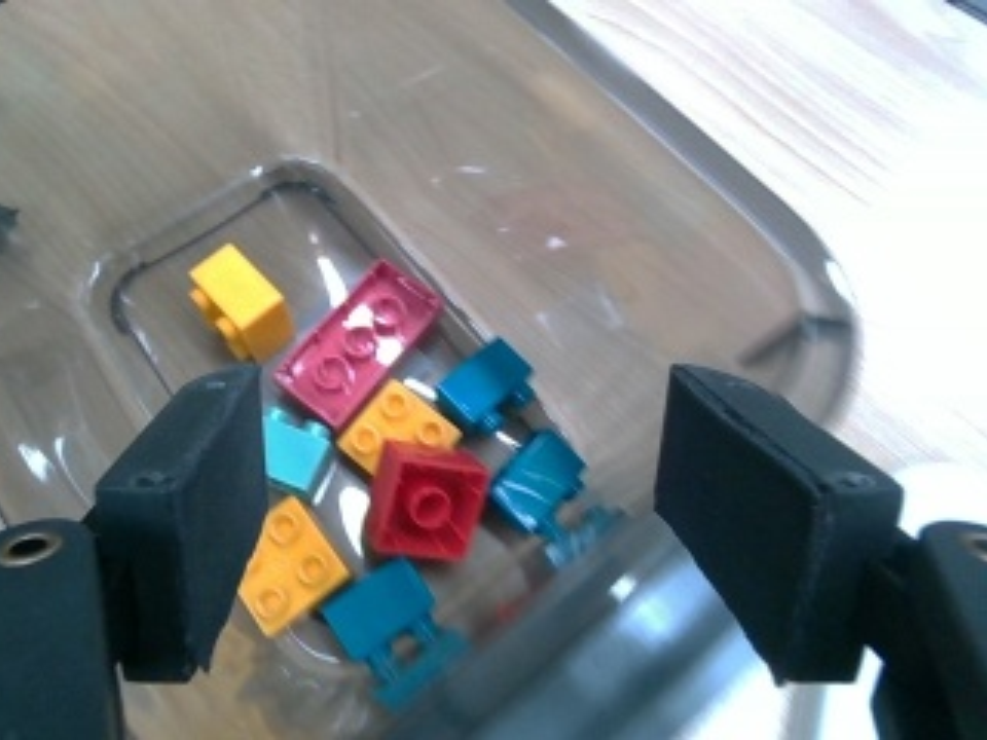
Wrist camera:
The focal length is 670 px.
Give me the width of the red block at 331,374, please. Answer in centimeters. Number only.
3.0
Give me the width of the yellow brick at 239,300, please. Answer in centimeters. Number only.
2.4
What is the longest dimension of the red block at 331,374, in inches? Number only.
2.4
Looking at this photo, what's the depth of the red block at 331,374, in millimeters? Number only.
244
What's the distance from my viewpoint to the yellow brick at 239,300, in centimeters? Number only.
23.3
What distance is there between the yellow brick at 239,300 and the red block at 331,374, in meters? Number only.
0.042
